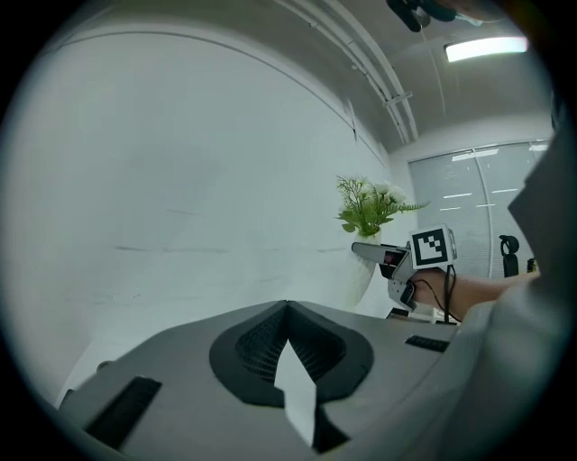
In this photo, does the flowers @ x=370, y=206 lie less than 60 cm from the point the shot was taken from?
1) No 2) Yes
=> 2
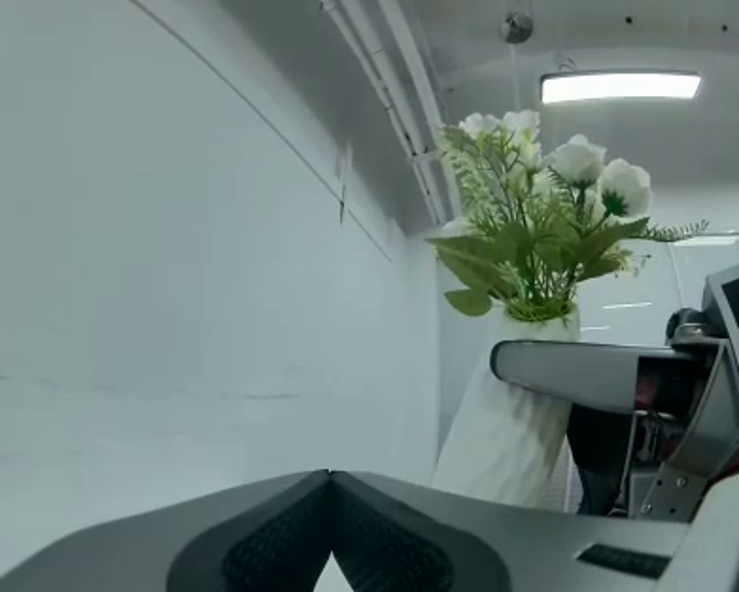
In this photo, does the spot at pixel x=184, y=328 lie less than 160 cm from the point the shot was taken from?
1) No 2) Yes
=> 2
